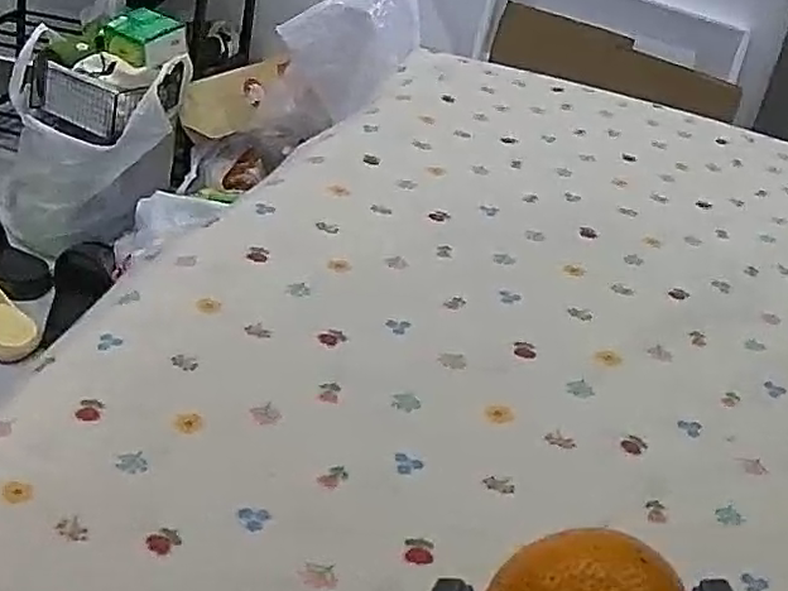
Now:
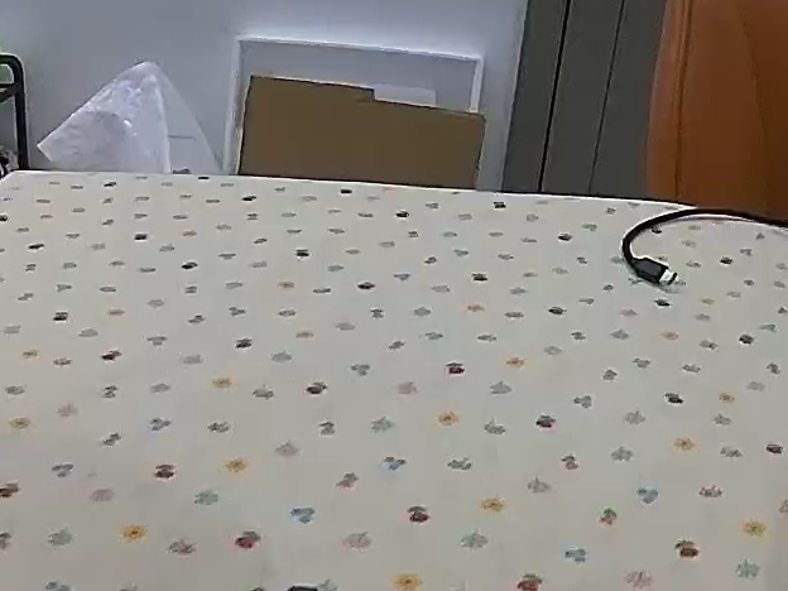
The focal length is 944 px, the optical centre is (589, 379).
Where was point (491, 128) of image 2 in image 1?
[745, 101]
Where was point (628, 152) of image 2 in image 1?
out of view
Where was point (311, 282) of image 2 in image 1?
out of view
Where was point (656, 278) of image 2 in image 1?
out of view
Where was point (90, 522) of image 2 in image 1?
[751, 500]
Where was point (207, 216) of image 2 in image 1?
[688, 152]
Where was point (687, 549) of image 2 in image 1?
out of view
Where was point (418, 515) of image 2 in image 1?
out of view
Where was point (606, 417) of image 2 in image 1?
out of view
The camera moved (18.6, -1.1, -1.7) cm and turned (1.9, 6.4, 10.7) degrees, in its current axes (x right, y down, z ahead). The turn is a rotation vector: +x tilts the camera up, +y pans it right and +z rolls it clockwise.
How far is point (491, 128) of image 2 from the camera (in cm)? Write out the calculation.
In image 1: (745, 101)
Lens distortion: too large to triangulate
Depth ≈ 173.9 cm
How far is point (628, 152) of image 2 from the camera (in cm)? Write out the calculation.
In image 1: out of view, so can't triangulate
Depth ≈ 178.4 cm
